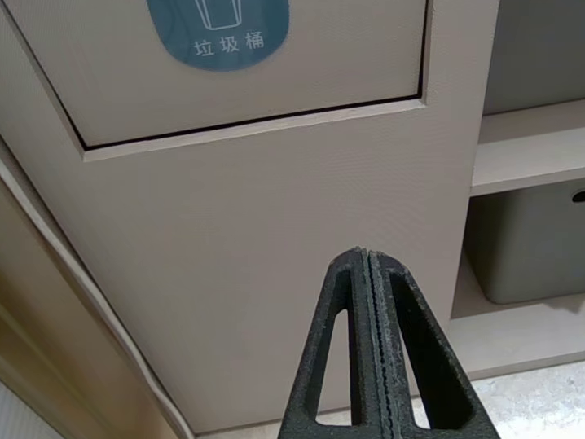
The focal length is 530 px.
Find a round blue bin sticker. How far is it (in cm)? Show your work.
Pixel: (220, 28)
Opposite edges: (156, 30), (287, 30)
Span in the image = 287 − 156 = 131 px
True span ≈ 9.9 cm
Distance from the camera = focal length × true span / span in the image = 530 × 9.9 / 131 = 40.1 cm
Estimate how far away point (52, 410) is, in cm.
62.5
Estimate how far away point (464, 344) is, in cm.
96.2
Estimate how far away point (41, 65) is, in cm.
40.5
